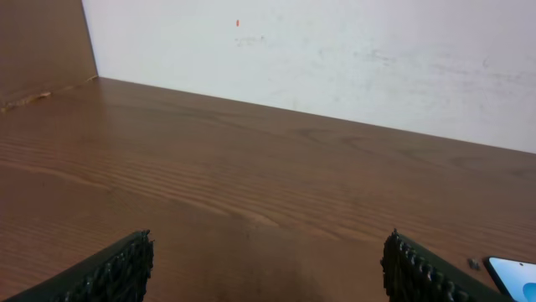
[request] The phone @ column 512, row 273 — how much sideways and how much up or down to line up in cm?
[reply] right: 26.1 centimeters, down: 17.3 centimeters
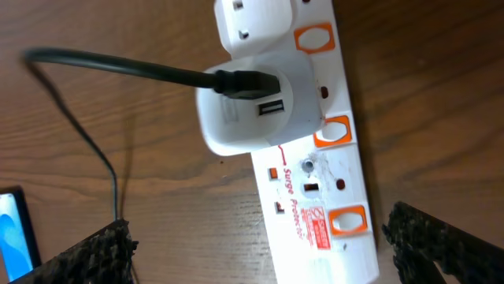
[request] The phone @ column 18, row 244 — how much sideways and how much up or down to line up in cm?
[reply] left: 30.1 centimeters, down: 18.8 centimeters
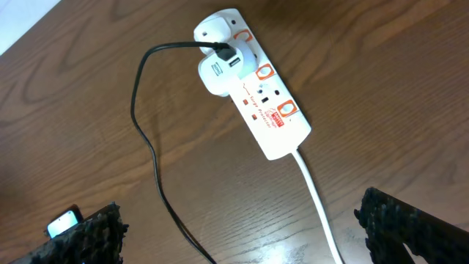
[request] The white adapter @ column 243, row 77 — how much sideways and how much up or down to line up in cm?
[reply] right: 1.2 centimeters, up: 1.2 centimeters
